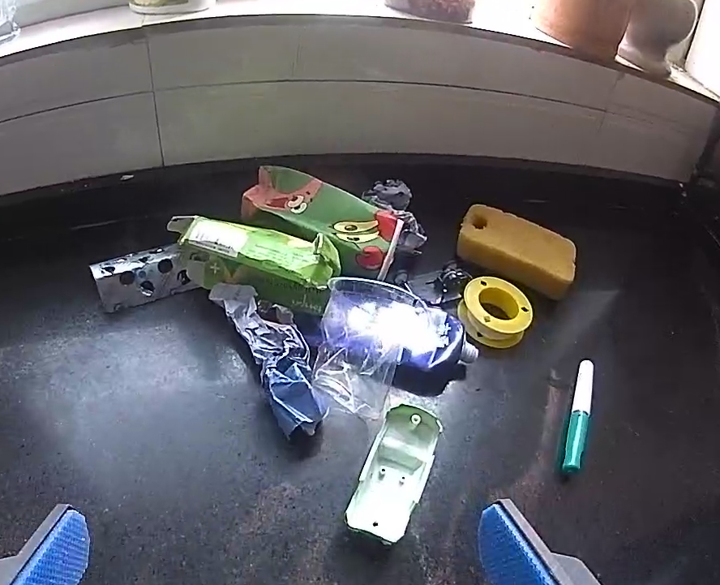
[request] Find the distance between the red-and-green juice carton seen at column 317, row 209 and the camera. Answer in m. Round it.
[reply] about 0.39 m
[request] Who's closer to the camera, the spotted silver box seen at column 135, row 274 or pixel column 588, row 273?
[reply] the spotted silver box seen at column 135, row 274
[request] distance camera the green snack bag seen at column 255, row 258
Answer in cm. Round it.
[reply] about 31 cm
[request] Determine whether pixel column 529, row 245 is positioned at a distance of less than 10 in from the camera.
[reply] no
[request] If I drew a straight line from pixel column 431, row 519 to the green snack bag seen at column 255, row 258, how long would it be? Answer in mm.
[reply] about 193 mm
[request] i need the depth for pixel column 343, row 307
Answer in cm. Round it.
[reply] about 35 cm
